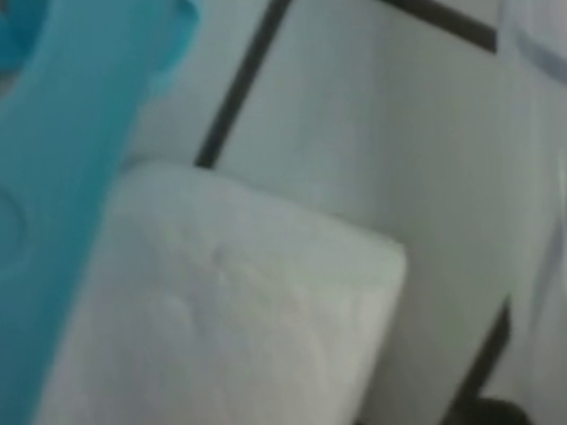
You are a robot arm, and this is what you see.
[request] what is distance between the surface at (x=178, y=95) and the surface at (x=494, y=306)
[reply] 5.7 cm
[request] Work out how far the surface at (x=369, y=85) is from the surface at (x=220, y=99).
[reply] 2.3 cm
[request] What's the camera depth reading for the surface at (x=309, y=10)?
[reply] 17.0 cm
[request] At what distance from the camera does the surface at (x=305, y=33) appear?
[reply] 17.1 cm
